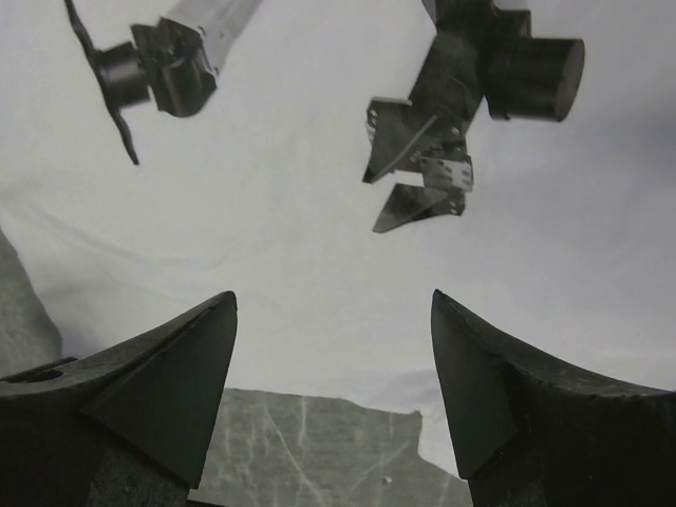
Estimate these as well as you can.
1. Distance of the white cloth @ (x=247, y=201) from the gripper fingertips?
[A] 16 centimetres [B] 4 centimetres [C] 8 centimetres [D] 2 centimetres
A
